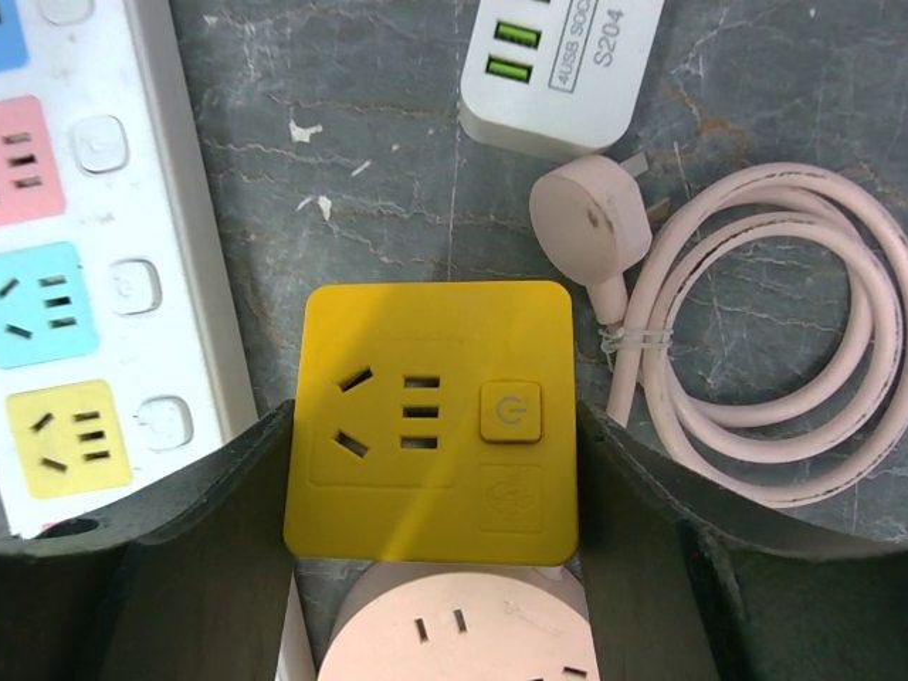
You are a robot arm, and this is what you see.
<question>If a radar at the camera scanned the scene, which of the yellow plug cube located at (412, 490) or the round pink socket would give the shorter echo delay?</question>
<answer>the yellow plug cube</answer>
<question>If this photo were mirrored by mistake, on which side of the round pink socket would the white power strip appear, left or right?</question>
<answer>right</answer>
<question>If the goal is to get the white power strip farther from the photo's vertical midline, should I tap its left or right side?</question>
<answer>right</answer>
<question>If someone said the yellow plug cube located at (412, 490) is nearer the camera than the white power strip, would they be wrong or right?</question>
<answer>right</answer>
